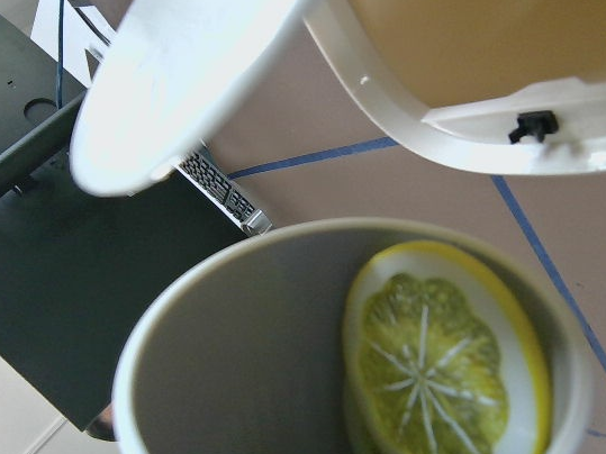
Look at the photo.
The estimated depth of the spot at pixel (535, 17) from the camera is 21.4 cm.
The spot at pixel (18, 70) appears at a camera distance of 75.1 cm.
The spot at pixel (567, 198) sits 34.6 cm from the camera.
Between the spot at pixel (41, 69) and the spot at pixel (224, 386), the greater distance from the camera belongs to the spot at pixel (41, 69).
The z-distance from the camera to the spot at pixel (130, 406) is 10.8 cm.
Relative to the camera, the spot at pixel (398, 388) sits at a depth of 13.0 cm.
